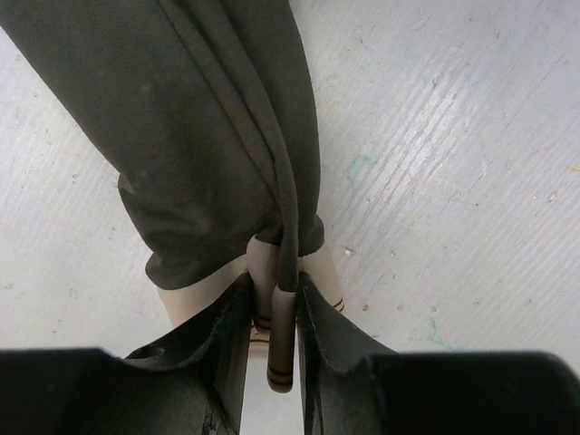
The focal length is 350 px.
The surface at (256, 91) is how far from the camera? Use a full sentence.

From the viewpoint of this photo, the surface at (256, 91) is 0.131 meters away.

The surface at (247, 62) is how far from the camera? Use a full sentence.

From the viewpoint of this photo, the surface at (247, 62) is 0.130 meters away.

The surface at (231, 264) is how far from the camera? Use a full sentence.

From the viewpoint of this photo, the surface at (231, 264) is 0.149 meters away.

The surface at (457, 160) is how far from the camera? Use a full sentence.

From the viewpoint of this photo, the surface at (457, 160) is 0.148 meters away.

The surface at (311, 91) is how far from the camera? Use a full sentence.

From the viewpoint of this photo, the surface at (311, 91) is 0.139 meters away.

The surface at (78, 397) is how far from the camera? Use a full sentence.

From the viewpoint of this photo, the surface at (78, 397) is 0.033 meters away.

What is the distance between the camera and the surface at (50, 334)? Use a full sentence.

Measured from the camera, the surface at (50, 334) is 0.166 meters away.

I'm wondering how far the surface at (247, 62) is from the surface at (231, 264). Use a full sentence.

The 3D distance between the surface at (231, 264) and the surface at (247, 62) comes to 0.080 meters.

